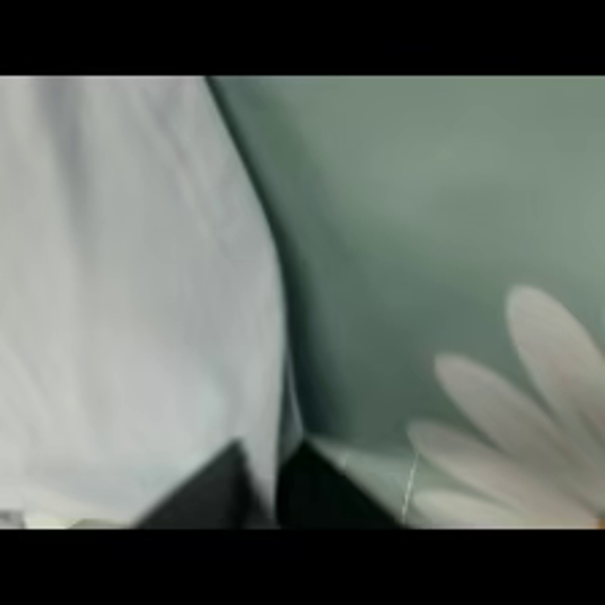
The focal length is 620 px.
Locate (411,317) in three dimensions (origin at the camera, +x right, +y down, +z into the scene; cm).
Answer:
(3.5, -0.4, 14.6)

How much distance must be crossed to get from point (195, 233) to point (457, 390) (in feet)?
0.27

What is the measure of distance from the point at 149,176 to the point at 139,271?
1.43 inches

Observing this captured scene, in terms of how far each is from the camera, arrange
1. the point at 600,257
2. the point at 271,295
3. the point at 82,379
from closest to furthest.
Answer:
the point at 600,257 < the point at 271,295 < the point at 82,379

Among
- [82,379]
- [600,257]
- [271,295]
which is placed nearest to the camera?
[600,257]

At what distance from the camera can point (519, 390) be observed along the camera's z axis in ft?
0.46

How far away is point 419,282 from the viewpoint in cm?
13.9

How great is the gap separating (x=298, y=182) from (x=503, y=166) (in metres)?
0.05

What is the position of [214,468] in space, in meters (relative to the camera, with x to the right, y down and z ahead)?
(-0.013, 0.035, 0.164)

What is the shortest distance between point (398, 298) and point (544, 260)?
1.33 inches

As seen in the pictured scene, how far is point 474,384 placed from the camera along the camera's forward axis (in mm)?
145

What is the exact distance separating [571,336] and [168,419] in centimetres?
14.5

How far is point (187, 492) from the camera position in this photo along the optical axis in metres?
0.15

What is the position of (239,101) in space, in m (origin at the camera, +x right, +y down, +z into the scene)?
(-0.005, -0.054, 0.141)

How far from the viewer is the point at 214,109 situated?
0.474 ft

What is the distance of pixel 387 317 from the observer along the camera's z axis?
149 millimetres

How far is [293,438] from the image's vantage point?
18.9 centimetres

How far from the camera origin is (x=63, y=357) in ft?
0.81

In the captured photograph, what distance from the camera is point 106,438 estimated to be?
0.858 feet

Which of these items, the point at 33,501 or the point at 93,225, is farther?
the point at 33,501

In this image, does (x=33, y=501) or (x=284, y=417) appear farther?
(x=33, y=501)

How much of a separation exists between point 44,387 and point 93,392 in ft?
0.11
